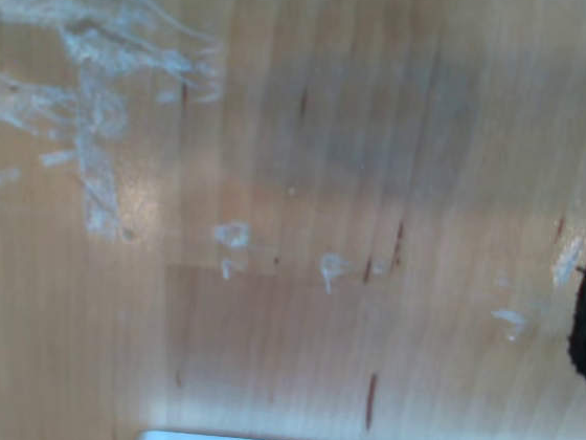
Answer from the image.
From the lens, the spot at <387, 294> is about 4.8 in away.
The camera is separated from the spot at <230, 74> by 4.1 in.
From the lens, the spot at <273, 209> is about 4.6 in away.
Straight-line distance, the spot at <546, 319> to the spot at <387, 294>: 1.2 in.
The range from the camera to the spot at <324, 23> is 3.9 in.
